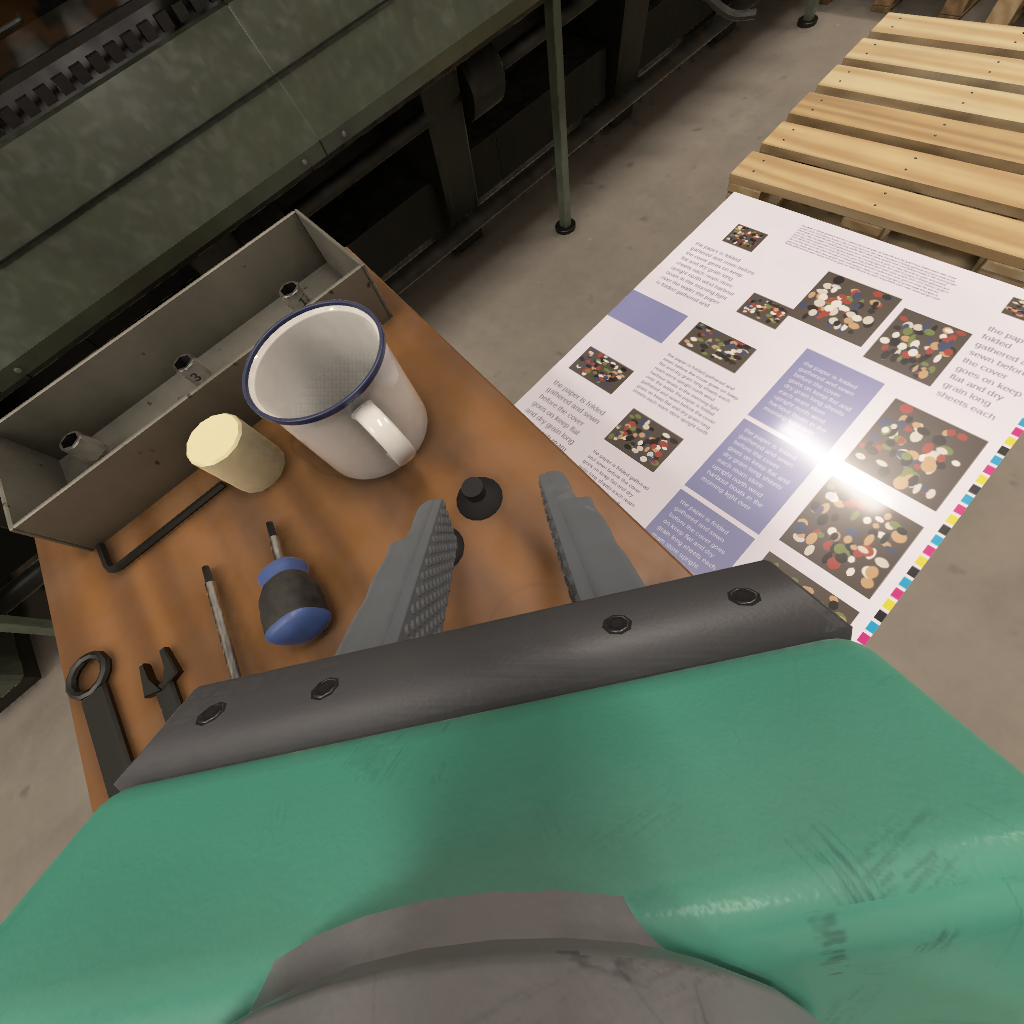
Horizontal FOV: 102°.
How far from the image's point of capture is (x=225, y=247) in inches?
42.71

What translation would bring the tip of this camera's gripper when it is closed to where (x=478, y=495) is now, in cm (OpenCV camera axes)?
(-1.4, -0.9, 7.0)

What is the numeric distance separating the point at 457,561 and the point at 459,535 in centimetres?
1.7

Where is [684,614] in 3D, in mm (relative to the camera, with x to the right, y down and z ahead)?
(28, 16, 66)

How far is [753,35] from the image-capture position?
72.99 inches

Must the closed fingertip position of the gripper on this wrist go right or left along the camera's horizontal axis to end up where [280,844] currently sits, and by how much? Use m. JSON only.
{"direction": "left", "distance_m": 0.019}

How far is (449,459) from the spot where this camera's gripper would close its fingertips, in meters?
0.116

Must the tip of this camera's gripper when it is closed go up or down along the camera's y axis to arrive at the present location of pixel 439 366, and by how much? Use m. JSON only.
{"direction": "up", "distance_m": 0.114}

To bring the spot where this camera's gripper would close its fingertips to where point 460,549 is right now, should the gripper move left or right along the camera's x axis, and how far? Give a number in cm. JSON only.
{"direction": "left", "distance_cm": 2.6}

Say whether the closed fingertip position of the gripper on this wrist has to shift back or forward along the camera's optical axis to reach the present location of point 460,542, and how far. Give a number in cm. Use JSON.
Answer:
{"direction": "forward", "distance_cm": 7.6}

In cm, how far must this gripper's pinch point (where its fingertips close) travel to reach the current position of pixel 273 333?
19.1

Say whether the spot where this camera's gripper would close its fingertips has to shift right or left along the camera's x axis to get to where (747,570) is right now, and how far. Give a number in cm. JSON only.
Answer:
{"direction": "right", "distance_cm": 4.8}

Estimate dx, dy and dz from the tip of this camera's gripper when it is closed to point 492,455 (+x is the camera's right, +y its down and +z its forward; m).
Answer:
(-0.007, -0.038, 0.098)

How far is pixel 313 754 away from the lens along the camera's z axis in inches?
2.25

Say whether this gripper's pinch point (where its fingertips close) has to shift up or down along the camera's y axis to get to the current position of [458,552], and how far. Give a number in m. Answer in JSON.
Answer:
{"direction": "down", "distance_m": 0.026}

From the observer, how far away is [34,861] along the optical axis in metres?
1.073

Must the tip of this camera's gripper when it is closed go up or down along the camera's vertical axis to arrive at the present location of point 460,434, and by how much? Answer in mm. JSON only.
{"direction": "up", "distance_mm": 55}

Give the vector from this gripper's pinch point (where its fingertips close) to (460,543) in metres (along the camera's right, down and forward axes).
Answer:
(-0.026, 0.021, 0.075)
